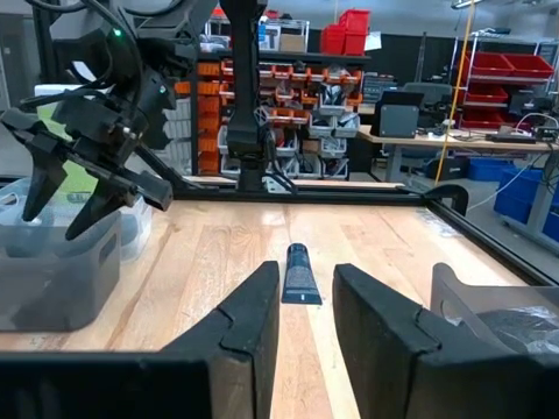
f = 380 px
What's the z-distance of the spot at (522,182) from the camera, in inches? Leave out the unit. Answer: 117.5
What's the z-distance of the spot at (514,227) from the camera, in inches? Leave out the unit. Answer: 117.6
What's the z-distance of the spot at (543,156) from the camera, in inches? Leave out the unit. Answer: 118.1
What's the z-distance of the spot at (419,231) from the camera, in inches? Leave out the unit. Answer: 25.5
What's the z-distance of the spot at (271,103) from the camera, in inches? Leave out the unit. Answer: 89.1
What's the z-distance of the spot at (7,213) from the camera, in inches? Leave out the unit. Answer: 17.8
